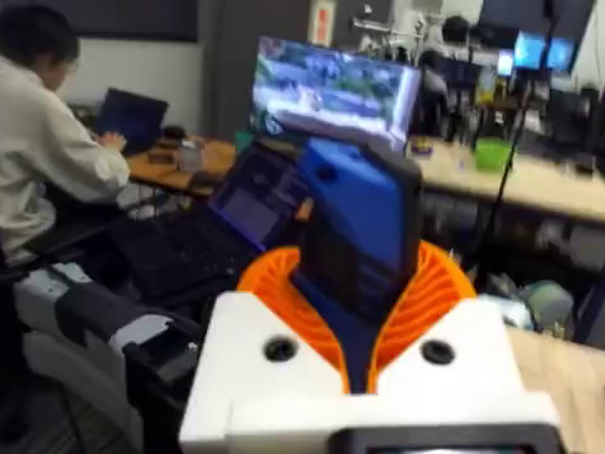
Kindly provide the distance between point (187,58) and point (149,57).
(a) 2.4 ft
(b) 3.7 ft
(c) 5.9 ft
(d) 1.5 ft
d

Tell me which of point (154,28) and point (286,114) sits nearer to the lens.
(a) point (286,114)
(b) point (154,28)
a

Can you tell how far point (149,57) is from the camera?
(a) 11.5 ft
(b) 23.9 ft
a

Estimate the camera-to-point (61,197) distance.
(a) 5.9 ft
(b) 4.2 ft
a

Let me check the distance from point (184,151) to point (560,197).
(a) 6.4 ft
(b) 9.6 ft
a

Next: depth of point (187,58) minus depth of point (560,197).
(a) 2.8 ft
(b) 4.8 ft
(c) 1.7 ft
b

